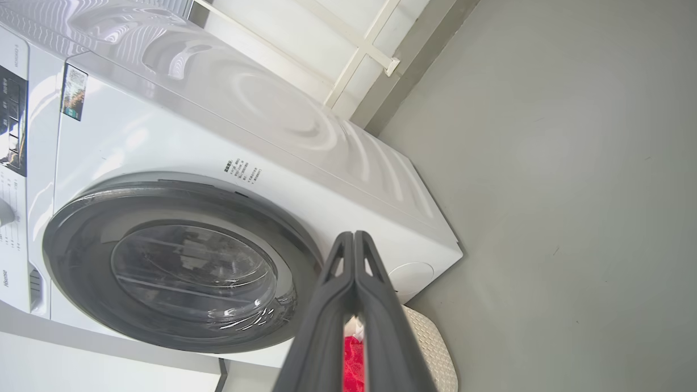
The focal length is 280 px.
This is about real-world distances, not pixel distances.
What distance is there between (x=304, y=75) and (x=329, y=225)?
98.4 cm

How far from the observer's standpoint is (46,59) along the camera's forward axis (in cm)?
31.4

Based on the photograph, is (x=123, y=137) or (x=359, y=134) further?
(x=359, y=134)

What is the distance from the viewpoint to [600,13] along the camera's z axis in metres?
0.561

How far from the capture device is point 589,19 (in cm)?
58.0

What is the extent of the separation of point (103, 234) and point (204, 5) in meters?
1.027

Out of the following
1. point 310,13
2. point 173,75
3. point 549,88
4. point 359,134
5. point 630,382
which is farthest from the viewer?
point 310,13

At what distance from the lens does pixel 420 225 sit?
0.551m

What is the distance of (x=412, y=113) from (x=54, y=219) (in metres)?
1.033

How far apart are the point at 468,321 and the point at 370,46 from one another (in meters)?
1.104

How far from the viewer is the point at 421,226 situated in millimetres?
543

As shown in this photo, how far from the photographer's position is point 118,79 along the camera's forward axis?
0.350 metres

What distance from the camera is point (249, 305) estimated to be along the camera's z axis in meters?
0.611

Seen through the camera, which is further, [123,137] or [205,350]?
[205,350]

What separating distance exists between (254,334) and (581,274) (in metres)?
0.621

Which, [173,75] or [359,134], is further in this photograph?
[359,134]

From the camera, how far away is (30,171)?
378mm

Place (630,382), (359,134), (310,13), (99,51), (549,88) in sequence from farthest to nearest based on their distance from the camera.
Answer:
(310,13), (359,134), (549,88), (99,51), (630,382)

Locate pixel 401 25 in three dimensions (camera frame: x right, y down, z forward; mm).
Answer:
(227, -734, 1259)

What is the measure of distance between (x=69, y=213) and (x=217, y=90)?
0.289m

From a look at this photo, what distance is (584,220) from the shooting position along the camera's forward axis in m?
0.431

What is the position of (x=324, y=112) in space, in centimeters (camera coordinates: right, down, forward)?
(-6.9, -22.5, 77.5)

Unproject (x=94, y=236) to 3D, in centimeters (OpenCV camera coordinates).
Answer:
(-39.6, 6.2, 41.4)
